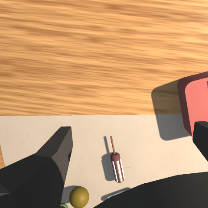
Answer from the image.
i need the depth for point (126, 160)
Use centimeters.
36.0 centimeters.

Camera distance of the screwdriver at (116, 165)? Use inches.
13.5 inches.

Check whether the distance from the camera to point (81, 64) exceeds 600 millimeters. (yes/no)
No.

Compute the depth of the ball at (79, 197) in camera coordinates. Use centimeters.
35.1 centimeters.

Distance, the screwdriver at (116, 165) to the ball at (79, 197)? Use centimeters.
9.6 centimeters.

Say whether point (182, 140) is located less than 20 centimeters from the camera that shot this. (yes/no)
No.

